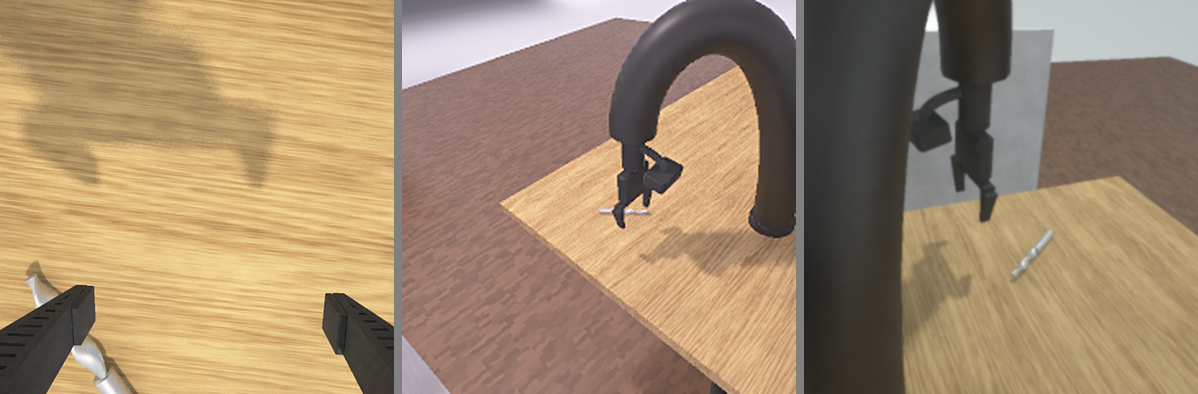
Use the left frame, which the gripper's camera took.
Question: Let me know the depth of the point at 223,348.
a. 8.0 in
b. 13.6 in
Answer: a

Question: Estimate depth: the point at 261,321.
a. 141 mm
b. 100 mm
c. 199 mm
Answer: c

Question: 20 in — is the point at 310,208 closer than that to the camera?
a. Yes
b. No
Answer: a

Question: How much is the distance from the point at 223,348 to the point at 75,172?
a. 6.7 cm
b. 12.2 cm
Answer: b

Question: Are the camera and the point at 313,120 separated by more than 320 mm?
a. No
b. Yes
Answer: a

